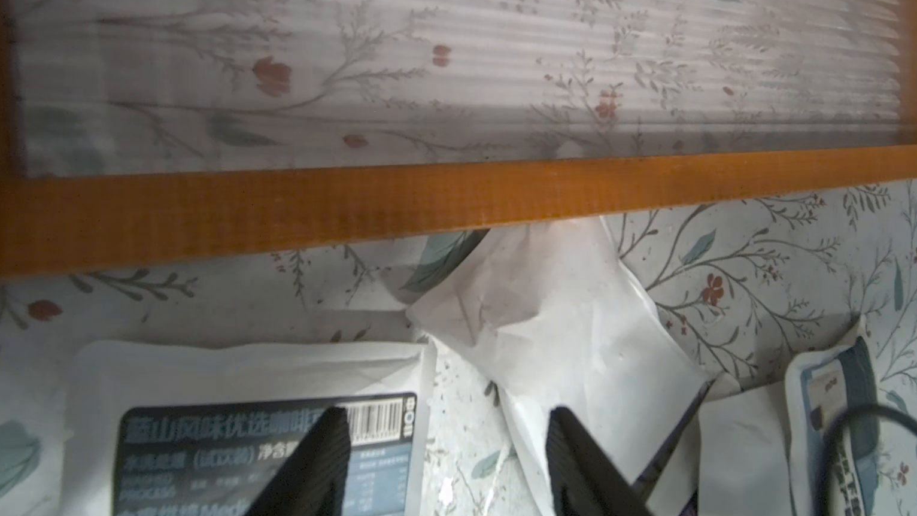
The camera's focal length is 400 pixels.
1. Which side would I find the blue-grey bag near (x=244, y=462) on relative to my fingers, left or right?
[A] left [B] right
A
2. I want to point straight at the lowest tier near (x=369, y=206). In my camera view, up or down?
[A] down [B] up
B
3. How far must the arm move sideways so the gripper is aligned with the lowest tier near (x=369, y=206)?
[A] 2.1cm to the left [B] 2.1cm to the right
A
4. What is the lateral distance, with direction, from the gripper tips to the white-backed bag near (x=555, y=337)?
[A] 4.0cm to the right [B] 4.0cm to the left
A
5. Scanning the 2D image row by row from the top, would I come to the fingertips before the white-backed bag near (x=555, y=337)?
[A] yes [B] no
B
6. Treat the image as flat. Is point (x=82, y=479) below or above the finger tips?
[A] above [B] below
B
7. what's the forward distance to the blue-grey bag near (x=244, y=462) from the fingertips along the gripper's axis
1.2cm
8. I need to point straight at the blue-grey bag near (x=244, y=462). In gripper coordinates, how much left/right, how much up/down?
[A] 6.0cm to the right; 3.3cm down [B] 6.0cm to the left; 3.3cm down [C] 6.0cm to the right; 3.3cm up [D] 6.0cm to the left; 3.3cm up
B
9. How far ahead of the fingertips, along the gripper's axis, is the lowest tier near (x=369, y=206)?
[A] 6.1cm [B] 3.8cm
B
